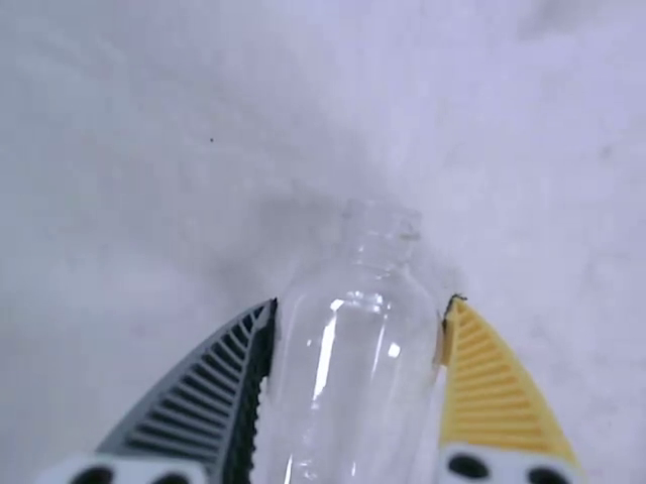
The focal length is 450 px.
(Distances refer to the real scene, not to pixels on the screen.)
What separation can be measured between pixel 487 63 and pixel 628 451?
13.0 centimetres

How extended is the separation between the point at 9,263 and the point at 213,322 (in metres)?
0.06

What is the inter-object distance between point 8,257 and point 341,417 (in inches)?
4.17

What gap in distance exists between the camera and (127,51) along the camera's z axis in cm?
12.2

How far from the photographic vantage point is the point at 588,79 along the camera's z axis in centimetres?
12.7

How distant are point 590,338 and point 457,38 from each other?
97mm

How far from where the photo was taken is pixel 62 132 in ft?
0.41

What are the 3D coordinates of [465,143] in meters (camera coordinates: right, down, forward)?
(0.040, -0.028, 0.128)

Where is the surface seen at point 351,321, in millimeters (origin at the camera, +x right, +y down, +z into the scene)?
(8, 22, 127)

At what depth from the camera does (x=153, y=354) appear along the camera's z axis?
0.14m

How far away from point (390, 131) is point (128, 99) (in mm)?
72

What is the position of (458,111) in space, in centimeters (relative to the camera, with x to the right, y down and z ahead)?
(3.7, -3.7, 12.7)

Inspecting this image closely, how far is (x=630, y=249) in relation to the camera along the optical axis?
5.30 inches

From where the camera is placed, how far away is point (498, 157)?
12.9 cm

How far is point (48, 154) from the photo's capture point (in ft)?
0.41

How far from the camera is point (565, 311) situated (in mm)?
137

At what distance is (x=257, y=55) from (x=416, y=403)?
0.11 m

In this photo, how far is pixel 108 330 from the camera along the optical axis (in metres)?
0.14
